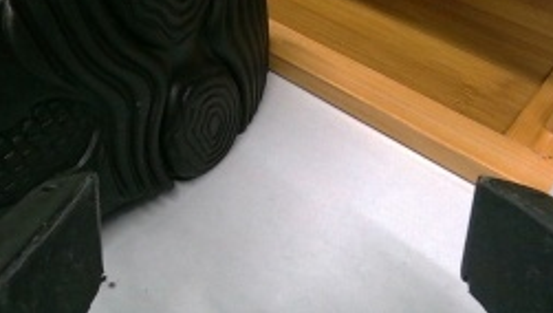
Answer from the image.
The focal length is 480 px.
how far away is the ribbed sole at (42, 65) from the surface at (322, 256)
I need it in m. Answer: 0.097
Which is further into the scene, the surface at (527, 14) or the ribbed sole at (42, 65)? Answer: surface at (527, 14)
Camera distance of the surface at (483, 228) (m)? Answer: 0.094
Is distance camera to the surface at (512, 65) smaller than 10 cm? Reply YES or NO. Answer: NO
